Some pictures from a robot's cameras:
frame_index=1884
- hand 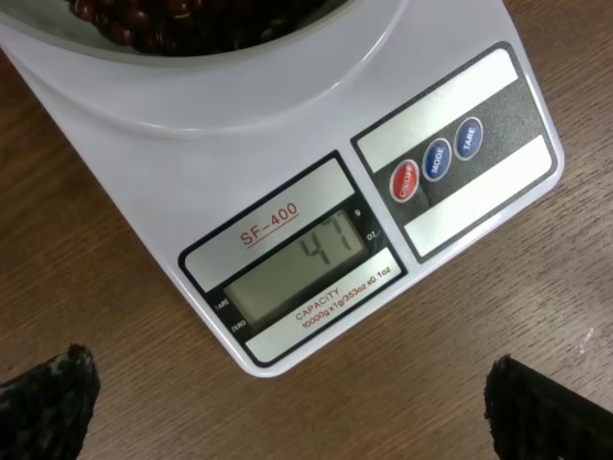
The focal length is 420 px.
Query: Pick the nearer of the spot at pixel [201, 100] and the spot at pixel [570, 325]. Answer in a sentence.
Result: In the depth comparison of the spot at pixel [201, 100] and the spot at pixel [570, 325], the closer one is the spot at pixel [201, 100].
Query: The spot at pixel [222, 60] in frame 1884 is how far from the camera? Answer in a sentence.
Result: The distance from the camera to the spot at pixel [222, 60] in frame 1884 is 0.112 m.
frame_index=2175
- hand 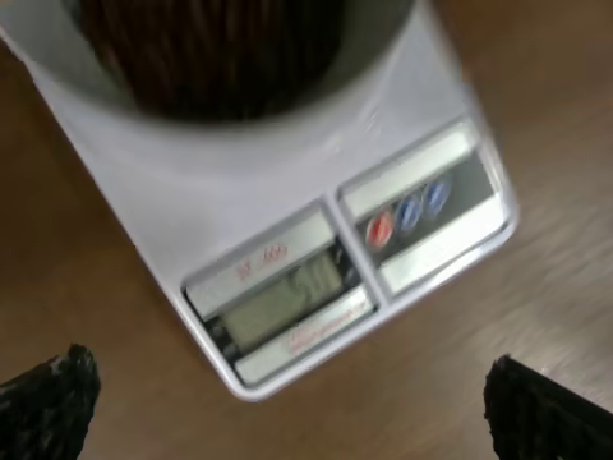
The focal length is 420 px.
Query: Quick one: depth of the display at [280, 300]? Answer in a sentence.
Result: The distance between the camera and the display at [280, 300] comes out to 0.173 m.
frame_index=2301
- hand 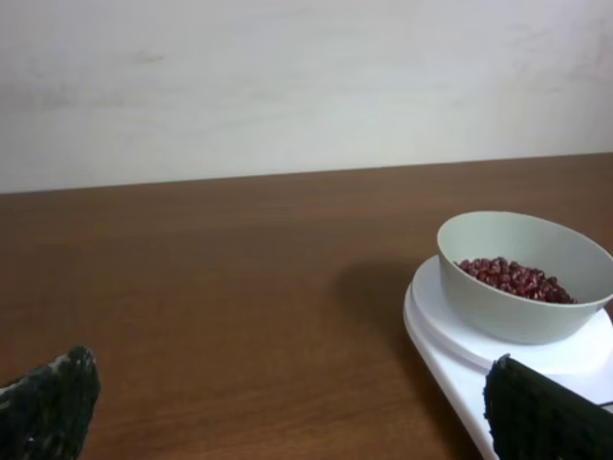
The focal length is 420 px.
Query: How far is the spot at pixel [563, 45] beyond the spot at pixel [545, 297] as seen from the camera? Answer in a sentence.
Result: The extra depth of the spot at pixel [563, 45] over the spot at pixel [545, 297] is 0.315 m.
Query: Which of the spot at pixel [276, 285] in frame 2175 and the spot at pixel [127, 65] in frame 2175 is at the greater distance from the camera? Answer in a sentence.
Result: Between the spot at pixel [276, 285] in frame 2175 and the spot at pixel [127, 65] in frame 2175, the greater distance from the camera belongs to the spot at pixel [276, 285] in frame 2175.
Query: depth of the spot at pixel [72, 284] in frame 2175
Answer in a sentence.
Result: The spot at pixel [72, 284] in frame 2175 has a depth from the camera of 0.178 m.
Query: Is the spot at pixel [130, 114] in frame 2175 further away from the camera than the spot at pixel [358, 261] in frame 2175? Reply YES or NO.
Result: NO
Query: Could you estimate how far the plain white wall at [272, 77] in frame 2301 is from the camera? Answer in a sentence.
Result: The plain white wall at [272, 77] in frame 2301 lies at roughly 0.554 m from the camera.
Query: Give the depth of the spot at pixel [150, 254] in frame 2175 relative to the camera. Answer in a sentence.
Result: The estimated depth of the spot at pixel [150, 254] in frame 2175 from the camera is 0.160 m.
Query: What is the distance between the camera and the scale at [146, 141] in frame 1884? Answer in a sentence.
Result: In camera coordinates, the scale at [146, 141] in frame 1884 has a depth of 0.136 m.
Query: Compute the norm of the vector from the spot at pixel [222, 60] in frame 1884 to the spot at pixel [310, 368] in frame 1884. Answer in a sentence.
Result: As the crow flies, the spot at pixel [222, 60] in frame 1884 to the spot at pixel [310, 368] in frame 1884 is 0.127 m.
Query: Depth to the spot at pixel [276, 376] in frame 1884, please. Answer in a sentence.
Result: Along the camera's viewing axis, the spot at pixel [276, 376] in frame 1884 is 0.176 m out.
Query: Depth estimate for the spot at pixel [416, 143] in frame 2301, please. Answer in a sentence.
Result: The camera sees the spot at pixel [416, 143] in frame 2301 at a depth of 0.647 m.
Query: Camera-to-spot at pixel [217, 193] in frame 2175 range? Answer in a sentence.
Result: The photo places the spot at pixel [217, 193] in frame 2175 at a depth of 0.163 m.
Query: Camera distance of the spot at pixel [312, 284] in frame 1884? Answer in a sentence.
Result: Relative to the camera, the spot at pixel [312, 284] in frame 1884 sits at a depth of 0.155 m.
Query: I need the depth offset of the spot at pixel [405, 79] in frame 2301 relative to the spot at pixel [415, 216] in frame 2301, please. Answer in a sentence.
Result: The distance from the camera to the spot at pixel [405, 79] in frame 2301 minus the distance to the spot at pixel [415, 216] in frame 2301 comes out to 0.082 m.
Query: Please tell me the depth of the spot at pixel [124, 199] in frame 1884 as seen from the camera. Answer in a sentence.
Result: In camera coordinates, the spot at pixel [124, 199] in frame 1884 has a depth of 0.137 m.
